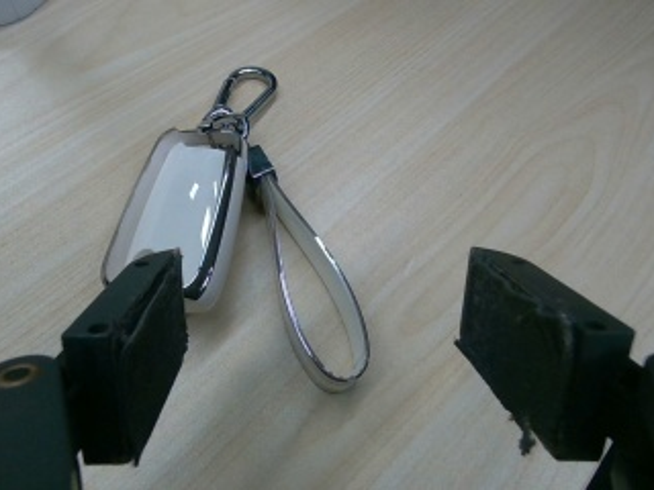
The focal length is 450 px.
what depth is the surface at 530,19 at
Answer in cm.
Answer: 23.6 centimetres.
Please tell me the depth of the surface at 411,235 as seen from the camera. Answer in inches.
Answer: 6.5 inches.
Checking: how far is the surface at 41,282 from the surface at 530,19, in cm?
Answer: 25.6 centimetres.
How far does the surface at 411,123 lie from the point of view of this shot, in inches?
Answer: 7.6 inches.
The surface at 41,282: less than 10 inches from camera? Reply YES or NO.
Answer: YES.
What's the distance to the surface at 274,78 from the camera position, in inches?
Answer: 7.6 inches.
